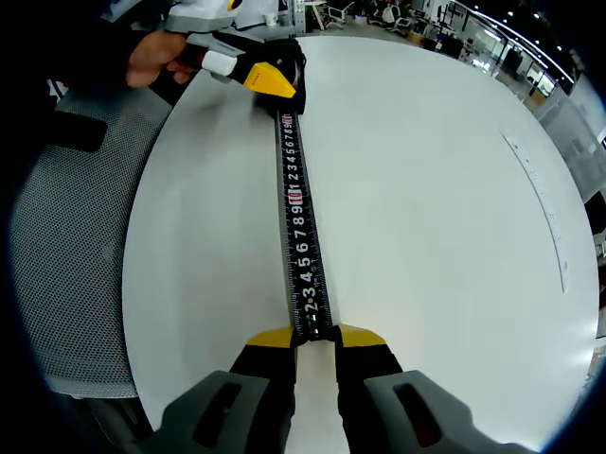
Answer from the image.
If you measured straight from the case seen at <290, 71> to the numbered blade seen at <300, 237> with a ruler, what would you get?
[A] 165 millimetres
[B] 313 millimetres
[A] 165 millimetres
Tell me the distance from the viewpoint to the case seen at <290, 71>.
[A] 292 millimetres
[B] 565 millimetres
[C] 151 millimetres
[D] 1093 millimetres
[C] 151 millimetres
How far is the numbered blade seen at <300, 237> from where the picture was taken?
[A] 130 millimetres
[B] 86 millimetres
[A] 130 millimetres
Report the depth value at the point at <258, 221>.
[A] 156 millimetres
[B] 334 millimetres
[A] 156 millimetres
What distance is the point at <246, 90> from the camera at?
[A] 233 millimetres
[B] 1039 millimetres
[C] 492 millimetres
[A] 233 millimetres
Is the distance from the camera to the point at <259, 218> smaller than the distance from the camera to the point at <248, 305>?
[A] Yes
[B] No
[B] No
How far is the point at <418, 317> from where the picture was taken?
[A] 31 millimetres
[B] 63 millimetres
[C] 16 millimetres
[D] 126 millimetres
[D] 126 millimetres
